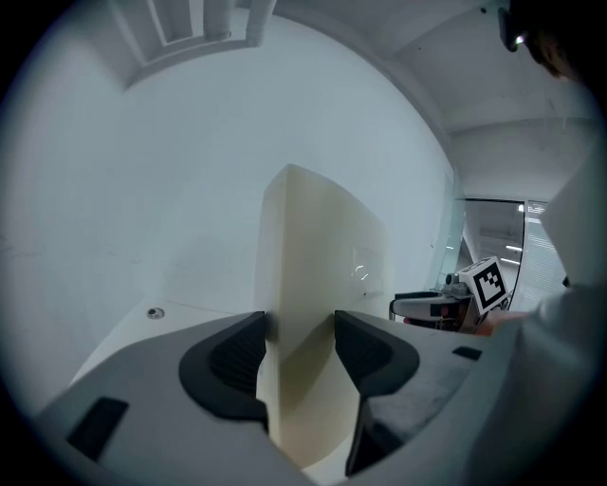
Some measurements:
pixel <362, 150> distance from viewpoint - 64 cm
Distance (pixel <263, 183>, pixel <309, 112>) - 40 cm
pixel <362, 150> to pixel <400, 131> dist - 49 cm
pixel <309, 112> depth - 51 cm
